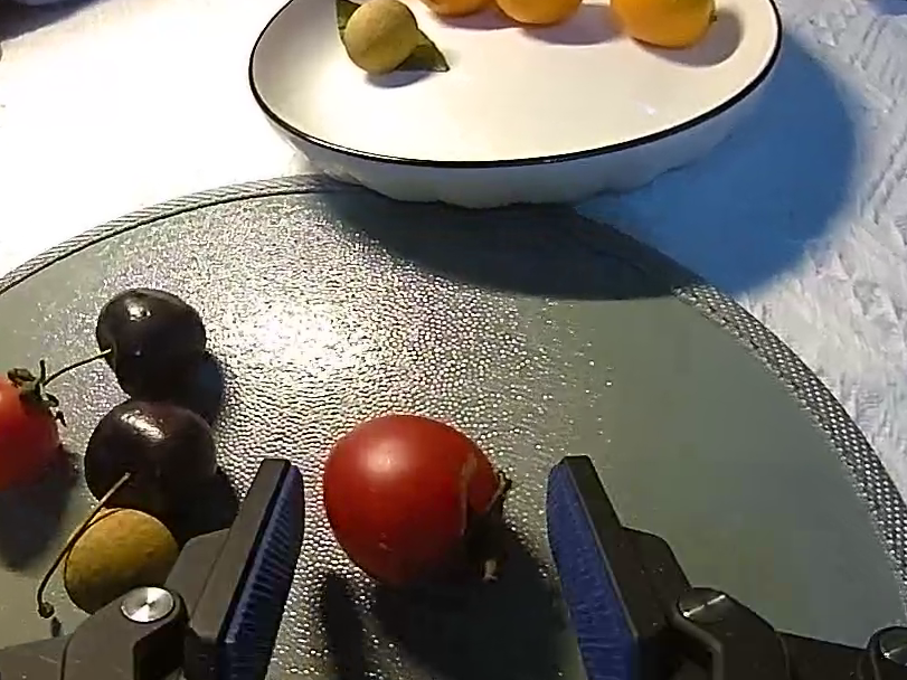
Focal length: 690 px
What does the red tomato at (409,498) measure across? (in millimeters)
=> 30 millimetres, roughly.
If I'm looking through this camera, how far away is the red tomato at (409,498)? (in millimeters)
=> About 107 millimetres.
